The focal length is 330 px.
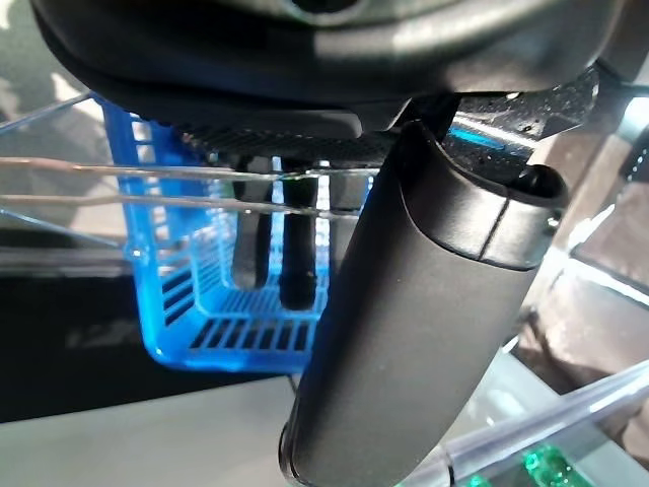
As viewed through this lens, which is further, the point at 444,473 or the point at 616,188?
the point at 616,188

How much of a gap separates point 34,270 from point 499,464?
2.190ft

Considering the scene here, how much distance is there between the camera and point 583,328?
957 millimetres

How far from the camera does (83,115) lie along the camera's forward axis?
0.439 metres

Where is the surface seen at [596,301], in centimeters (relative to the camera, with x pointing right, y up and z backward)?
(76.7, -18.4, -93.1)

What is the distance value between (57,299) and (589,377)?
128.7 centimetres

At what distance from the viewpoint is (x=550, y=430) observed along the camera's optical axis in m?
0.456

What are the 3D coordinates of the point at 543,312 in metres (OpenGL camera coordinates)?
(0.682, -0.242, -1.046)

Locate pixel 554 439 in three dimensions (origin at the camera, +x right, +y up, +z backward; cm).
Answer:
(31.9, -29.0, -46.0)

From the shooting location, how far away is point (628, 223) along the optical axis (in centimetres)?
88.3

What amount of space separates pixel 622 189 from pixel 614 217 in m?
0.081

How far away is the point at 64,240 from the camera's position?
0.476 m

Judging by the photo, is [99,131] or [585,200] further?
[585,200]

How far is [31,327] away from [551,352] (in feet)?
4.181

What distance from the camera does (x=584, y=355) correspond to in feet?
3.134

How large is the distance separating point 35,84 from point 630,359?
1384 mm

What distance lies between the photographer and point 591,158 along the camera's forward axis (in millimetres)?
791

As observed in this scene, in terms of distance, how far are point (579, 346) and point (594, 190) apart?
18.60 inches

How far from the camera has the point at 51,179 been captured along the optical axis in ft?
1.466

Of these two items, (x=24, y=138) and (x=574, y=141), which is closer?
(x=24, y=138)

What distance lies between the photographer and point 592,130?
0.788m
